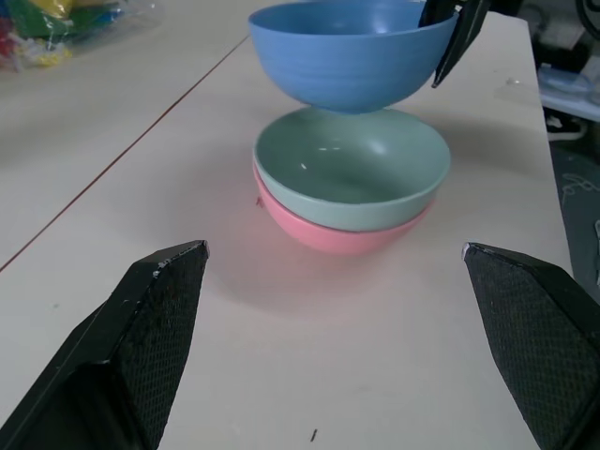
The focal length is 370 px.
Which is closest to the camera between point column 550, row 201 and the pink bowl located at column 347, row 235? The pink bowl located at column 347, row 235 is the nearer one.
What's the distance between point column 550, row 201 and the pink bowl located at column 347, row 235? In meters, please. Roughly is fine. Close to 0.22 m.
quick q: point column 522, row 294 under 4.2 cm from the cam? no
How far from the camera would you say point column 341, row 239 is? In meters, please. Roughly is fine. 0.21 m, roughly.
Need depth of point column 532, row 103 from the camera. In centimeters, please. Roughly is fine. Somewhere near 43 cm.
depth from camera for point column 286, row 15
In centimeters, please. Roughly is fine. 27 cm.
